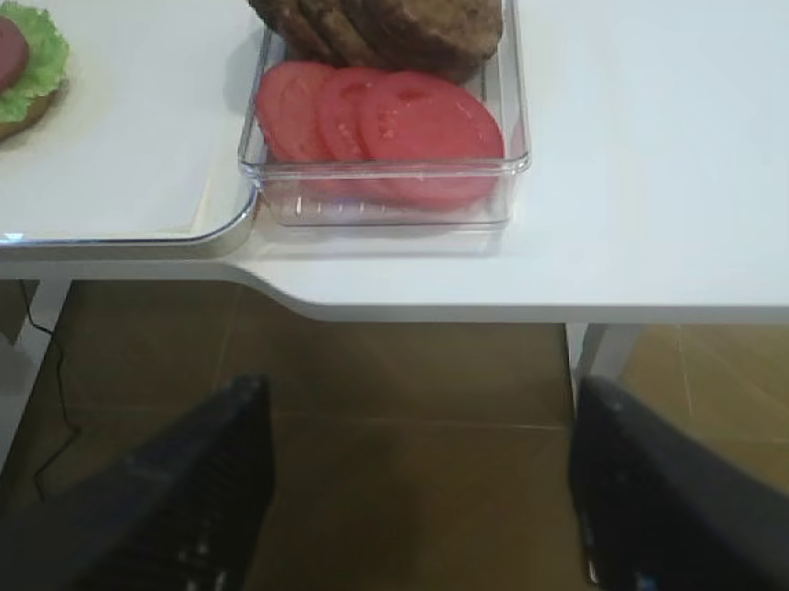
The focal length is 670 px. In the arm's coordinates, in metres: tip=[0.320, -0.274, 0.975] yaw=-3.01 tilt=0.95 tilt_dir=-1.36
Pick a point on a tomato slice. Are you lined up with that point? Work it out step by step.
Tomato slice: at (342, 94)
Going straight down, the gripper lands at: (464, 573)
Offset right in the picture ~ -0.051 m
Offset up in the picture ~ 0.217 m
Picture right, in the arm's axes = (cos(yaw), sin(yaw)) = (cos(-3.01), sin(-3.01)) = (-0.991, -0.131)
Picture up, in the arm's axes = (-sin(yaw), cos(yaw)) = (0.131, -0.991)
Move = offset right * picture right + offset up * picture up = -0.051 * (-0.991, -0.131) + 0.217 * (0.131, -0.991) = (0.079, -0.208) m
Target = tip + move = (0.320, -0.274) + (0.079, -0.208) = (0.399, -0.482) m
Distance to move = sqrt(0.079**2 + (-0.208)**2) = 0.222 m
Lined up (within 0.02 m)? 0.222 >= 0.02, so no
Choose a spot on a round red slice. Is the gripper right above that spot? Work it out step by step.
Round red slice: at (290, 87)
Going straight down, the gripper lands at: (464, 573)
Offset right in the picture ~ -0.075 m
Offset up in the picture ~ 0.215 m
Picture right, in the arm's axes = (cos(yaw), sin(yaw)) = (cos(-3.01), sin(-3.01)) = (-0.991, -0.131)
Picture up, in the arm's axes = (-sin(yaw), cos(yaw)) = (0.131, -0.991)
Move = offset right * picture right + offset up * picture up = -0.075 * (-0.991, -0.131) + 0.215 * (0.131, -0.991) = (0.102, -0.203) m
Target = tip + move = (0.320, -0.274) + (0.102, -0.203) = (0.422, -0.477) m
Distance to move = sqrt(0.102**2 + (-0.203)**2) = 0.227 m
Lined up (within 0.02 m)? 0.227 >= 0.02, so no
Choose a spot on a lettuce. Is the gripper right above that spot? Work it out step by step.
Lettuce: at (50, 50)
Going straight down, the gripper lands at: (464, 573)
Offset right in the picture ~ -0.225 m
Offset up in the picture ~ 0.276 m
Picture right, in the arm's axes = (cos(yaw), sin(yaw)) = (cos(-3.01), sin(-3.01)) = (-0.991, -0.131)
Picture up, in the arm's axes = (-sin(yaw), cos(yaw)) = (0.131, -0.991)
Move = offset right * picture right + offset up * picture up = -0.225 * (-0.991, -0.131) + 0.276 * (0.131, -0.991) = (0.259, -0.244) m
Target = tip + move = (0.320, -0.274) + (0.259, -0.244) = (0.579, -0.518) m
Distance to move = sqrt(0.259**2 + (-0.244)**2) = 0.356 m
Lined up (within 0.02 m)? 0.356 >= 0.02, so no
